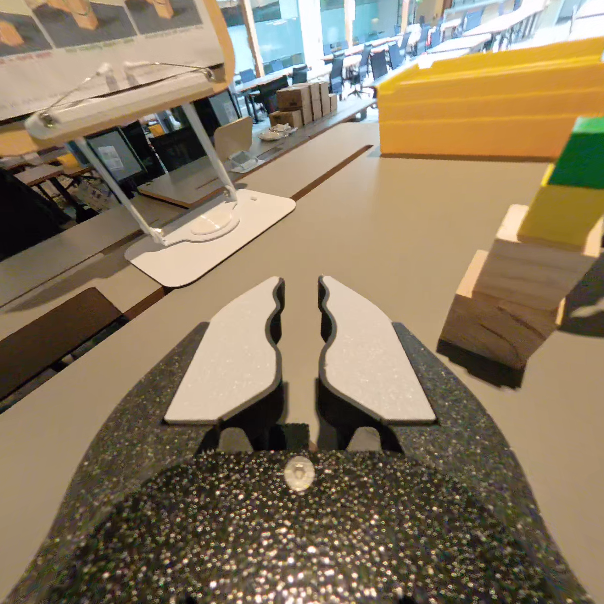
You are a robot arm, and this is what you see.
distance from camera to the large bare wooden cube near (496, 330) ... 15.8 cm
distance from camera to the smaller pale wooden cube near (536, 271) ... 12.8 cm
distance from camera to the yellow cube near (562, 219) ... 11.3 cm
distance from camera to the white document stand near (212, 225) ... 36.3 cm
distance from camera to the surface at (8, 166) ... 366.8 cm
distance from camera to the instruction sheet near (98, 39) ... 25.8 cm
